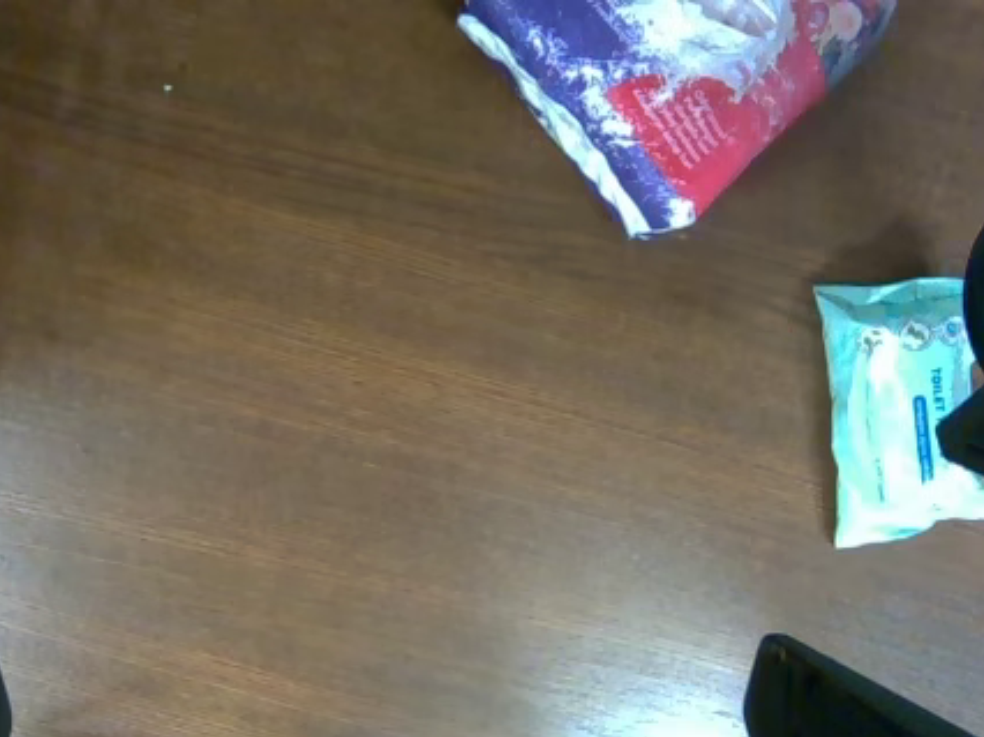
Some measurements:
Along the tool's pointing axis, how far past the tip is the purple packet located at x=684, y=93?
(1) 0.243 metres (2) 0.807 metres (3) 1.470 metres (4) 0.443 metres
(1) 0.243 metres
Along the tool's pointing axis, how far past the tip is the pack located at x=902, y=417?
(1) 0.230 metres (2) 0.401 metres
(1) 0.230 metres
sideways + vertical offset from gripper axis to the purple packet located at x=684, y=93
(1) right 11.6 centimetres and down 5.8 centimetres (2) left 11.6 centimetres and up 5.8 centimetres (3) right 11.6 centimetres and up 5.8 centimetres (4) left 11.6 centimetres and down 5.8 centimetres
(3) right 11.6 centimetres and up 5.8 centimetres
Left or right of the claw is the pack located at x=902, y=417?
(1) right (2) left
(1) right
